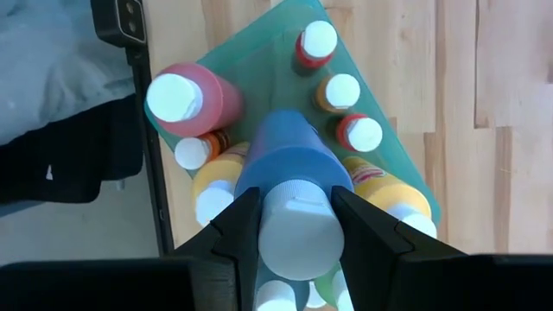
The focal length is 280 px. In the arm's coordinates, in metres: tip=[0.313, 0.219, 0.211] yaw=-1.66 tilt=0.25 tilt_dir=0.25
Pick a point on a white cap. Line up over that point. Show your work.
White cap: pixel (300, 228)
Where the gripper would land: (302, 200)
Offset right in the image ~ -0.001 m
Offset up in the image ~ -0.002 m
Image right, in the arm's axes = (cos(yaw), sin(yaw)) = (cos(-1.66), sin(-1.66)) = (-0.089, -0.996)
Image up, in the arm's axes = (-sin(yaw), cos(yaw)) = (0.996, -0.089)
Move = offset right * image right + offset up * image up = -0.001 * (-0.089, -0.996) + (-0.002) * (0.996, -0.089) = (-0.002, 0.001) m
Target = tip + move = (0.313, 0.219) + (-0.002, 0.001) = (0.311, 0.220) m
Distance to move = sqrt((-0.002)**2 + 0.001**2) = 0.002 m
Already lined up (within 0.02 m)? 0.002 < 0.02, so yes
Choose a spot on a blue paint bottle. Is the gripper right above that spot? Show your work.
Blue paint bottle: pixel (295, 168)
Where the gripper would land: (302, 200)
Offset right in the image ~ -0.003 m
Offset up in the image ~ 0.013 m
Image right, in the arm's axes = (cos(yaw), sin(yaw)) = (cos(-1.66), sin(-1.66)) = (-0.089, -0.996)
Image up, in the arm's axes = (-sin(yaw), cos(yaw)) = (0.996, -0.089)
Move = offset right * image right + offset up * image up = -0.003 * (-0.089, -0.996) + 0.013 * (0.996, -0.089) = (0.013, 0.002) m
Target = tip + move = (0.313, 0.219) + (0.013, 0.002) = (0.326, 0.221) m
Distance to move = sqrt(0.013**2 + 0.002**2) = 0.013 m
Lined up (within 0.02 m)? 0.013 < 0.02, so yes
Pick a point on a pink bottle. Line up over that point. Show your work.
Pink bottle: pixel (194, 100)
Where the gripper would land: (302, 200)
Offset right in the image ~ -0.062 m
Offset up in the image ~ 0.043 m
Image right, in the arm's axes = (cos(yaw), sin(yaw)) = (cos(-1.66), sin(-1.66)) = (-0.089, -0.996)
Image up, in the arm's axes = (-sin(yaw), cos(yaw)) = (0.996, -0.089)
Move = offset right * image right + offset up * image up = -0.062 * (-0.089, -0.996) + 0.043 * (0.996, -0.089) = (0.048, 0.058) m
Target = tip + move = (0.313, 0.219) + (0.048, 0.058) = (0.361, 0.277) m
Distance to move = sqrt(0.048**2 + 0.058**2) = 0.075 m
Already lined up (within 0.02 m)? 0.075 >= 0.02, so no
